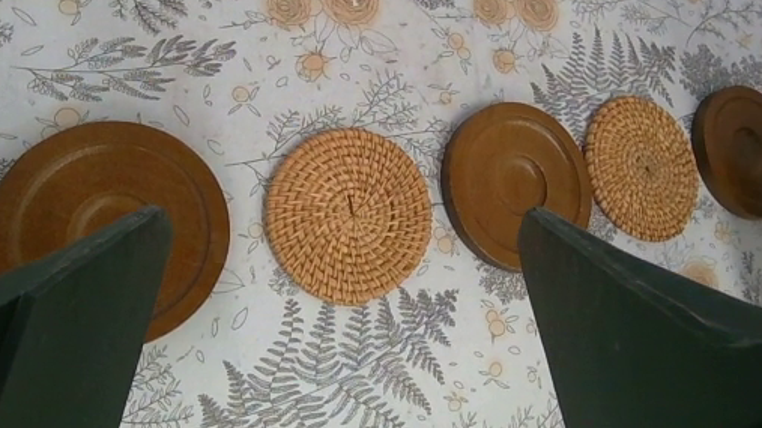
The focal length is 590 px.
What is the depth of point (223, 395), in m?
0.288
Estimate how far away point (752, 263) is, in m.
0.448
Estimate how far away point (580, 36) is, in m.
0.434
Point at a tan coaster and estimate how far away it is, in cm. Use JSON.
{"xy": [347, 215], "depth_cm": 32.7}
